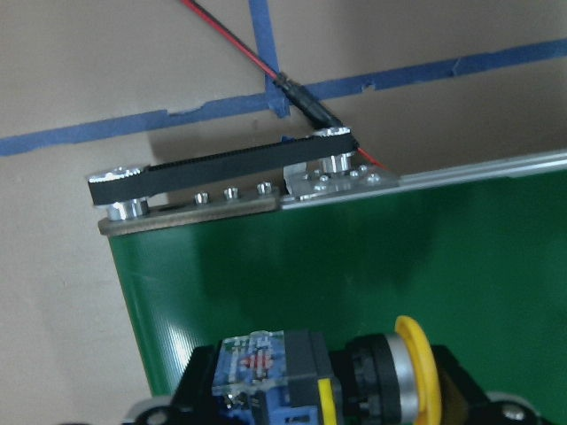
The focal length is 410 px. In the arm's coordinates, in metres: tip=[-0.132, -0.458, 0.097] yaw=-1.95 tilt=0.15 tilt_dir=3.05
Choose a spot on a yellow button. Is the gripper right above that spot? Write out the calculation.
Yellow button: pixel (330, 370)
Spot straight below the gripper: (310, 322)
Error right in the image ≈ 0.000 m
Error up in the image ≈ 0.016 m, after correcting for the viewing angle (in raw pixels, the point is below the landing spot)
Image right, in the arm's axes = (cos(yaw), sin(yaw)) = (cos(-1.95), sin(-1.95)) = (-0.370, -0.929)
Image up, in the arm's axes = (-sin(yaw), cos(yaw)) = (0.929, -0.370)
Move = error right · image right + error up · image up = 0.000 · (-0.370, -0.929) + 0.016 · (0.929, -0.370) = (0.015, -0.006) m
Goal = tip + move = (-0.132, -0.458) + (0.015, -0.006) = (-0.117, -0.464) m
Length of the move = √(0.015² + (-0.006)²) = 0.016 m
Lined up (within 0.02 m)? 0.016 < 0.02, so yes
